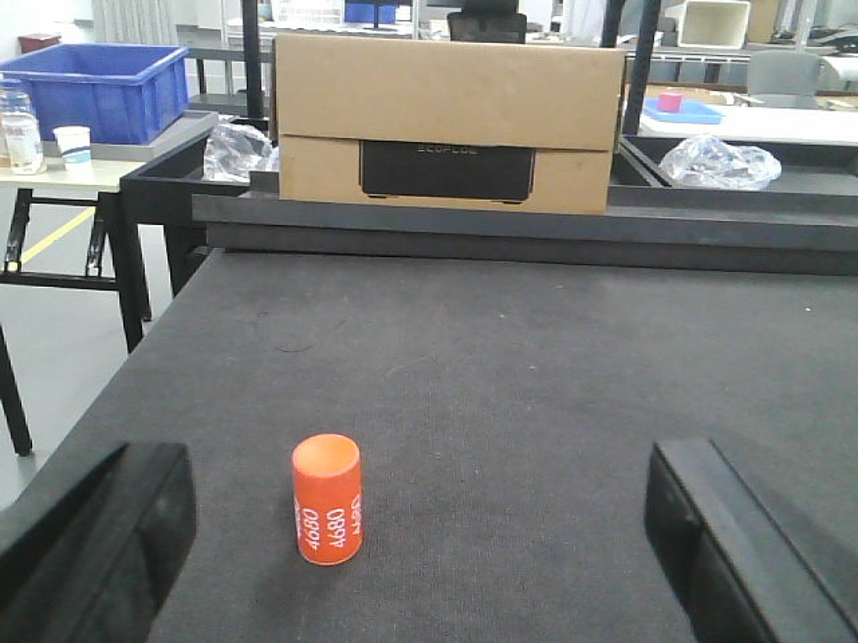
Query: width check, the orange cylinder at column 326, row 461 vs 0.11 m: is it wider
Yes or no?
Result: No.
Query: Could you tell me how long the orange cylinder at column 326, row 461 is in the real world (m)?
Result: About 0.09 m.
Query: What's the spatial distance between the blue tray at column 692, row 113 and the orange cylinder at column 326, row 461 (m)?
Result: About 2.21 m.
